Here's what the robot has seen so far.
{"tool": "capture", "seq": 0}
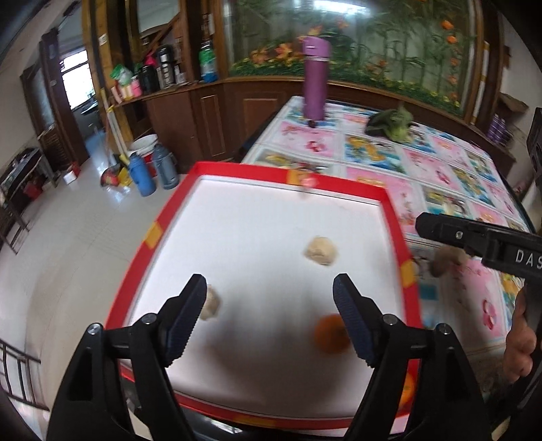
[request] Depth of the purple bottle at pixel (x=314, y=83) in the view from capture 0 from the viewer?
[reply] approx. 0.409 metres
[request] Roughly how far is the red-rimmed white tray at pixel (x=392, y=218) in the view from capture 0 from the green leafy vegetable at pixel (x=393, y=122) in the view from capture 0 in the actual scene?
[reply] approx. 0.300 metres
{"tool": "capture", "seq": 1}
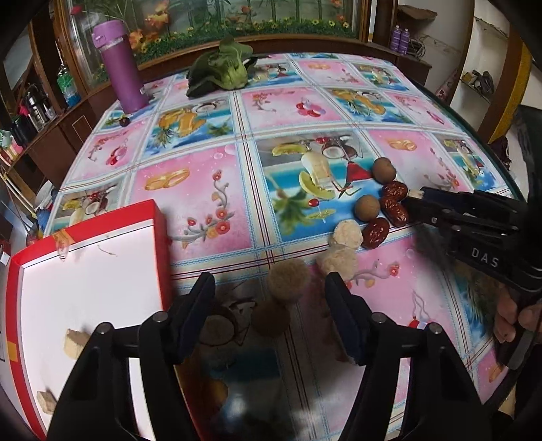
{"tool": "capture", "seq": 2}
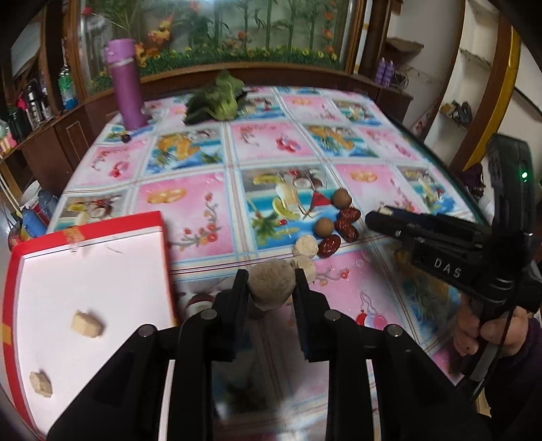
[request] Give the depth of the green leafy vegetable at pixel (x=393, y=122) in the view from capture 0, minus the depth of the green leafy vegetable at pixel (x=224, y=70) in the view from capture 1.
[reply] 0.105 metres
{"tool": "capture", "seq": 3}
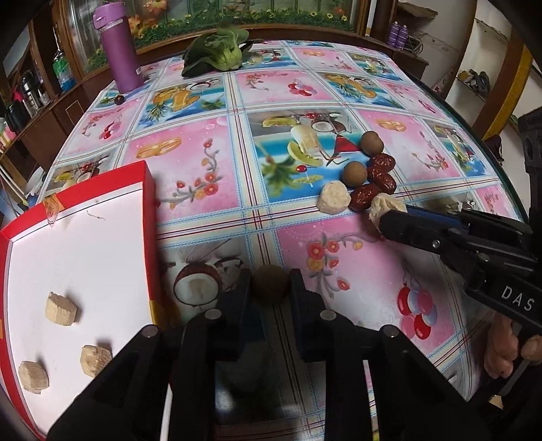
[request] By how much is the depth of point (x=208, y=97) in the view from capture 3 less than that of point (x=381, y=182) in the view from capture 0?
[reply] 0.059 metres
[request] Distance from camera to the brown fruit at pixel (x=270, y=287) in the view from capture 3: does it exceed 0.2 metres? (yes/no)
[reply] no
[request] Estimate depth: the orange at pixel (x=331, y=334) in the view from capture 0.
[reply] approx. 0.130 metres
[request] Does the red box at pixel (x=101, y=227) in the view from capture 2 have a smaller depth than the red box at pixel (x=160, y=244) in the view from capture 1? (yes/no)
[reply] no
